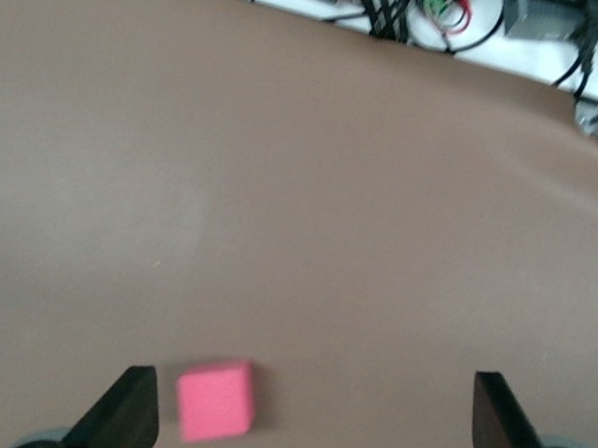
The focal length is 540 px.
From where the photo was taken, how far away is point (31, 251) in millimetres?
597

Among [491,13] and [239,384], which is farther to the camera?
[491,13]

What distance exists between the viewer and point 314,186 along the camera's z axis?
1.955 ft

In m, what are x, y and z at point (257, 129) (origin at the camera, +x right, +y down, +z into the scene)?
(-0.045, -0.106, 0.603)

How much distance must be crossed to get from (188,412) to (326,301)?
0.571 feet

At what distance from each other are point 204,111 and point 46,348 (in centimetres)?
29.9

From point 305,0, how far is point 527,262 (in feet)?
1.298

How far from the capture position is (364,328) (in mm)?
582

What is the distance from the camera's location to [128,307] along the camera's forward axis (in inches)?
23.21

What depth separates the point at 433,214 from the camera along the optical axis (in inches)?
23.22

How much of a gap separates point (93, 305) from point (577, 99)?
1.921 feet

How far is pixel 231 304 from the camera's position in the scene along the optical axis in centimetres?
58.7

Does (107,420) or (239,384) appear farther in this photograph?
(239,384)

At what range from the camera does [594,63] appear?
60.9cm

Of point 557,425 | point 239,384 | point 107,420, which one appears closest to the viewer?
point 107,420

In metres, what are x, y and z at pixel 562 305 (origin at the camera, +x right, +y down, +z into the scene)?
(0.294, 0.092, 0.578)

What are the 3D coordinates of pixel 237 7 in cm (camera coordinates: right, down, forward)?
(-7.0, -24.9, 61.5)

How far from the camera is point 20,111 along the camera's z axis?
610 mm

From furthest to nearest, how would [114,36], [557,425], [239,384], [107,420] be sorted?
[114,36], [557,425], [239,384], [107,420]

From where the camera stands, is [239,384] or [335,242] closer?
[239,384]

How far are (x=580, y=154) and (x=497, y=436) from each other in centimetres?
54.9

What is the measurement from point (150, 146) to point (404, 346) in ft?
1.156

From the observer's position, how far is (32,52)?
0.616m
